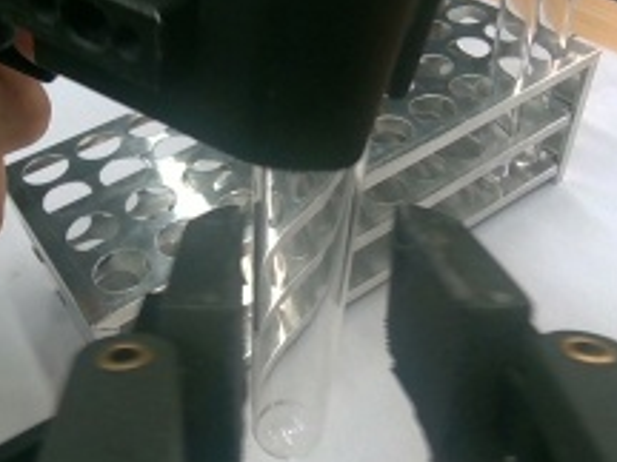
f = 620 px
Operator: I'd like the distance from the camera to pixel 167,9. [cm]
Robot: Roughly 6 cm from the viewpoint.
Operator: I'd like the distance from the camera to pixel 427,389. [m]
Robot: The camera is 0.08 m from pixel 427,389.
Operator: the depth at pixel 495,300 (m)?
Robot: Looks like 0.07 m.
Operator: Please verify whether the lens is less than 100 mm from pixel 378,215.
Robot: nope
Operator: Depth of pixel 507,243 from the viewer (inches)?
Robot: I'd estimate 12 in.
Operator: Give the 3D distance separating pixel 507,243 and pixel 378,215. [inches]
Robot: Approximately 3 in.
